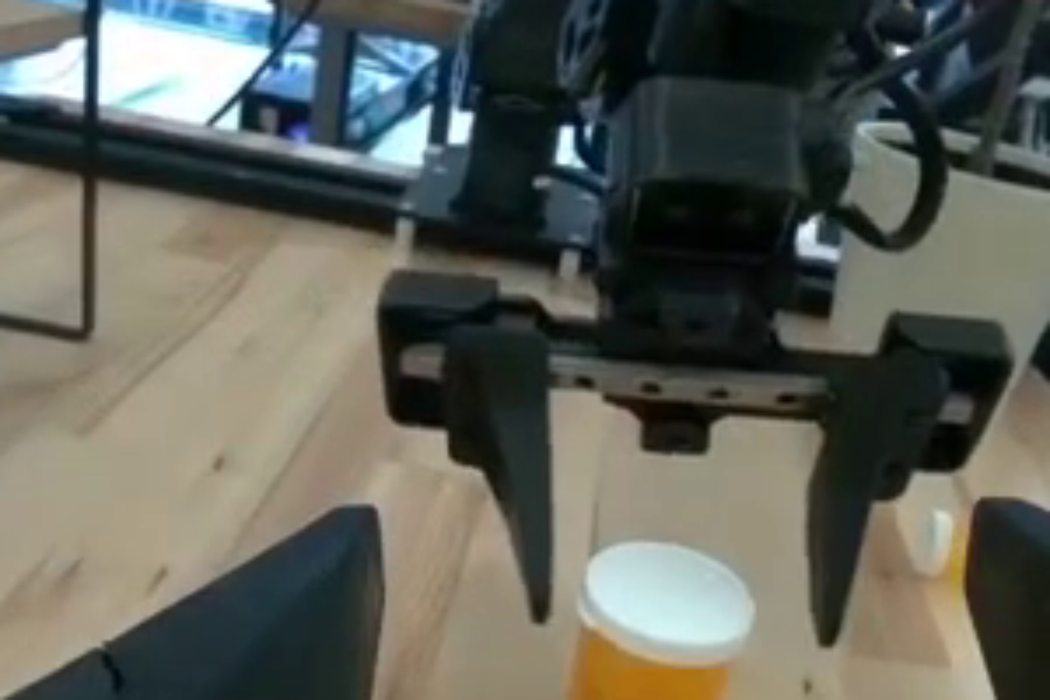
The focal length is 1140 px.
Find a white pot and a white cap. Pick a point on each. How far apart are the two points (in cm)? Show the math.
White pot: pixel (992, 271), depth ≈ 54.9 cm
White cap: pixel (666, 593), depth ≈ 29.5 cm
Difference in the image plane ≈ 20.7 cm
Depth difference = 54.9 − 29.5 = 25.4 cm
Straight-line distance = √(difference in the image plane² + depth difference²) = √(20.7² + 25.4²) = 32.8 cm
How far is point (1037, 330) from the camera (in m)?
0.583
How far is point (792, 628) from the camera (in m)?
0.408
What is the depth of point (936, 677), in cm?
39.6
